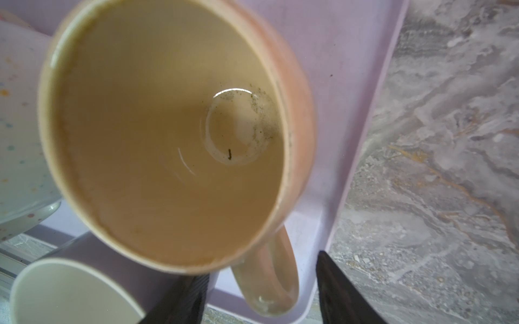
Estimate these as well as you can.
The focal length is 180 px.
Prompt: How far to go forward till I'm level with the beige mug at column 220, row 110?
Response: ~7cm

Prompt: in gripper-cam coordinates, is the beige mug at column 220, row 110 an up move or a down move?
Response: up

Prompt: Is the tray at column 341, row 35 further left than the gripper is?
Response: no

